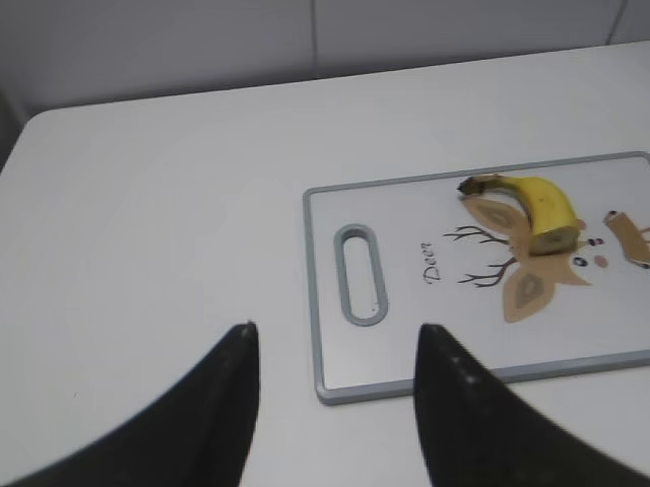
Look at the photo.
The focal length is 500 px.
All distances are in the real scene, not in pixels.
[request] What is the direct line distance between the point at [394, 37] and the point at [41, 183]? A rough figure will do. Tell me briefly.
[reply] Just about 471 mm.
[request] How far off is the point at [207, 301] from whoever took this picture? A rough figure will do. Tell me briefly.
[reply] About 450 mm.
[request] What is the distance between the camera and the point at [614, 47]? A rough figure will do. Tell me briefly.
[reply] The camera is 664 mm from the point at [614, 47].
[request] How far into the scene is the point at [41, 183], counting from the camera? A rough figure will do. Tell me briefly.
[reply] Approximately 576 mm.
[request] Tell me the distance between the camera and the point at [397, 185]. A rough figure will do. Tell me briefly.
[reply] Its depth is about 521 mm.
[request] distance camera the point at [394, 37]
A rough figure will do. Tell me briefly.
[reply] 663 mm, roughly.
